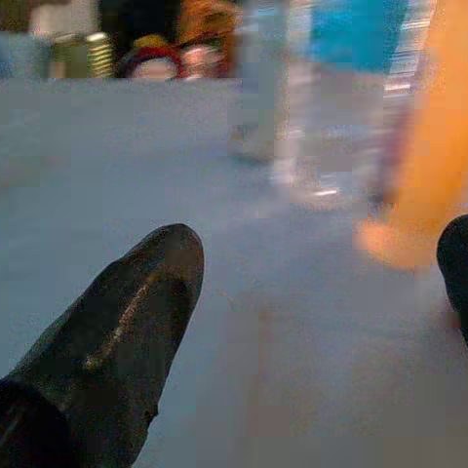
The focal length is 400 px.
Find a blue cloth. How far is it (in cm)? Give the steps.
Location: (355, 33)
Edge pixels: (312, 27), (398, 37)
Apparent size = √((398 - 312)² + (37 - 27)²) = 87 px
True size ≈ 4.4 cm
Depth = focal length · true size / apparent size = 400 · 4.4 / 87 = 20.2 cm
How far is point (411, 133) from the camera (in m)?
0.18
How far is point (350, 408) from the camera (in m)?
0.15
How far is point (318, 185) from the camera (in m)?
0.24
